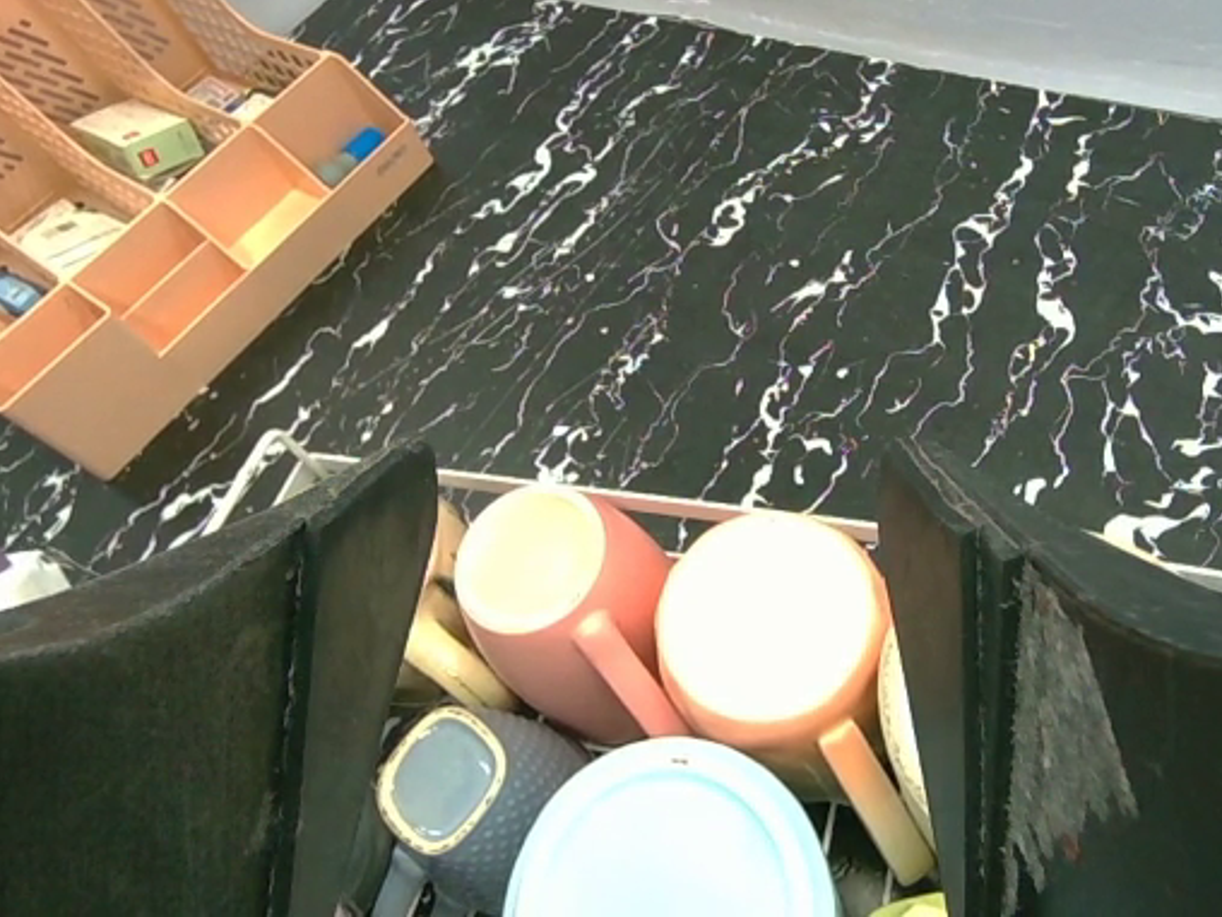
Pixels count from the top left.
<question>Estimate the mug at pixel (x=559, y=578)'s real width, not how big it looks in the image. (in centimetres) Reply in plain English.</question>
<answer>The real width of the mug at pixel (x=559, y=578) is roughly 6.7 centimeters.</answer>
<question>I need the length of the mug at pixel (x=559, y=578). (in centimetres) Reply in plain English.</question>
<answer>Based on the photo, the length of the mug at pixel (x=559, y=578) is estimated at 9.7 centimeters.</answer>
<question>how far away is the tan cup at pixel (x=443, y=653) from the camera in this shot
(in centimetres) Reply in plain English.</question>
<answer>Seen from the camera, the tan cup at pixel (x=443, y=653) lies at a depth of 36.8 centimeters.</answer>
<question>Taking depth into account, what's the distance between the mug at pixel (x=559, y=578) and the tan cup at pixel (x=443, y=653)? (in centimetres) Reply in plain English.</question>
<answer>Measured point to point, the mug at pixel (x=559, y=578) and the tan cup at pixel (x=443, y=653) are 7.5 centimeters apart.</answer>
